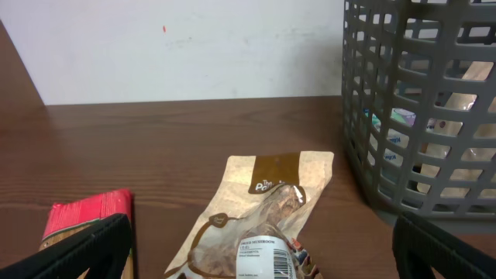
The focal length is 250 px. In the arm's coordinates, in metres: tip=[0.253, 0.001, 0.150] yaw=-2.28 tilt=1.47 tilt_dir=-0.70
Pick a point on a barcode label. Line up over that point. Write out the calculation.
Barcode label: at (283, 263)
Where the gripper would land: below the image
Gap right in the image ≈ 0.024 m
Gap up in the image ≈ 0.057 m
Image right, in the arm's axes = (cos(yaw), sin(yaw)) = (cos(-2.28), sin(-2.28)) = (-0.651, -0.759)
Image up, in the arm's axes = (-sin(yaw), cos(yaw)) = (0.759, -0.651)
Move = gap right × image right + gap up × image up = 0.024 × (-0.651, -0.759) + 0.057 × (0.759, -0.651) = (0.028, -0.055) m
Goal = tip + move = (0.253, 0.001) + (0.028, -0.055) = (0.281, -0.054) m
Length of the move = √(0.028² + (-0.055)²) = 0.062 m
Lined up to begin with (within 0.02 m)? 0.062 ≥ 0.02, so no
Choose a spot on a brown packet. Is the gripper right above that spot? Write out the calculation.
Brown packet: at (242, 245)
Where the gripper would land: below the image
Gap right in the image ≈ -0.011 m
Gap up in the image ≈ 0.076 m
Image right, in the arm's axes = (cos(yaw), sin(yaw)) = (cos(-2.28), sin(-2.28)) = (-0.651, -0.759)
Image up, in the arm's axes = (-sin(yaw), cos(yaw)) = (0.759, -0.651)
Move = gap right × image right + gap up × image up = -0.011 × (-0.651, -0.759) + 0.076 × (0.759, -0.651) = (0.065, -0.041) m
Goal = tip + move = (0.253, 0.001) + (0.065, -0.041) = (0.318, -0.040) m
Length of the move = √(0.065² + (-0.041)²) = 0.077 m
Lined up (within 0.02 m)? 0.077 ≥ 0.02, so no
